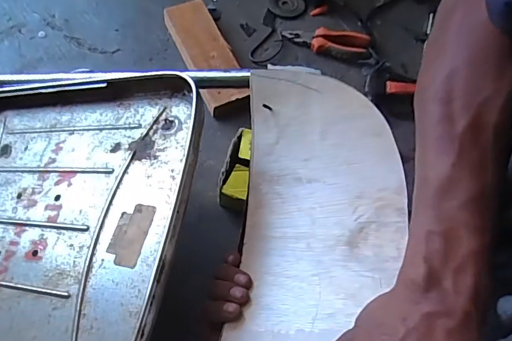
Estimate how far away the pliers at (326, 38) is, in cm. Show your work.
Opposite edges: (282, 38), (372, 42)
True size parallel to the image plane ≈ 16.4 cm
Size in the image = sqrt((372 - 282)^2 + (42 - 38)^2) = 90 px
Focal length ≈ 410 px
Depth = focal length * true size / size in the image = 410 * 16.4 / 90 = 74.7 cm
